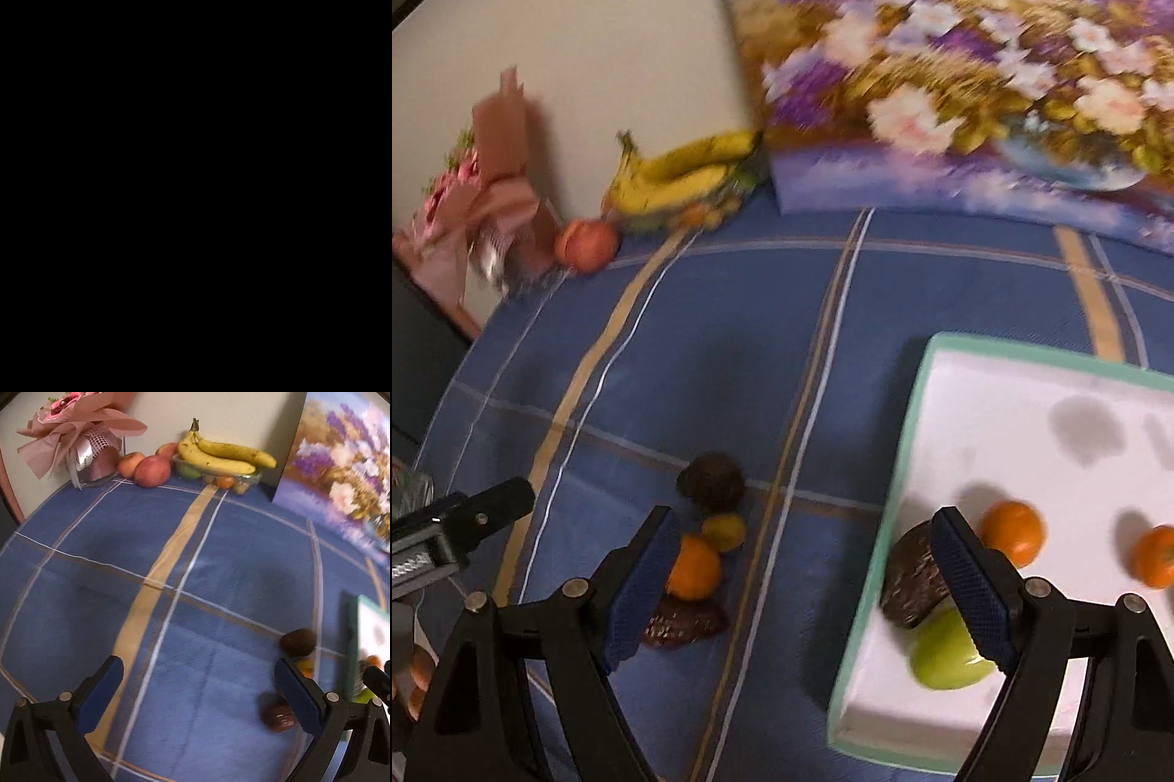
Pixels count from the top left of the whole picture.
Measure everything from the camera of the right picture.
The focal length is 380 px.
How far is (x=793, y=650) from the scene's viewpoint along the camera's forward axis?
16.4 cm

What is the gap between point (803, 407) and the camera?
243mm

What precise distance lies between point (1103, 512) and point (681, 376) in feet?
1.008

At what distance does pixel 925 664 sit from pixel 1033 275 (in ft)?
0.932

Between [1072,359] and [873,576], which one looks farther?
[1072,359]

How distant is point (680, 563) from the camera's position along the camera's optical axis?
0.577 ft

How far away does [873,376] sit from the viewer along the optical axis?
241 millimetres

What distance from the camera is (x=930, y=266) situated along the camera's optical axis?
27.9cm

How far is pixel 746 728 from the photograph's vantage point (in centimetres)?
14.3

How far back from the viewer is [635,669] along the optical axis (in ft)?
0.571

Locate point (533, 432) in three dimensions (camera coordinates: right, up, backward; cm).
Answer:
(-25.0, -3.7, -31.6)

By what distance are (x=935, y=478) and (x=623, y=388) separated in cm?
25.2

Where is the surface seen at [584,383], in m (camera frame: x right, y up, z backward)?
(-0.188, 0.010, -0.324)

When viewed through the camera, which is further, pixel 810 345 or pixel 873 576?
pixel 810 345

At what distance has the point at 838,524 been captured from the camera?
197 millimetres

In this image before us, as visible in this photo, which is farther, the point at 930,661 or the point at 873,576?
the point at 873,576

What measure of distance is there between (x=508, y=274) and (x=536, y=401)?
27.4 centimetres
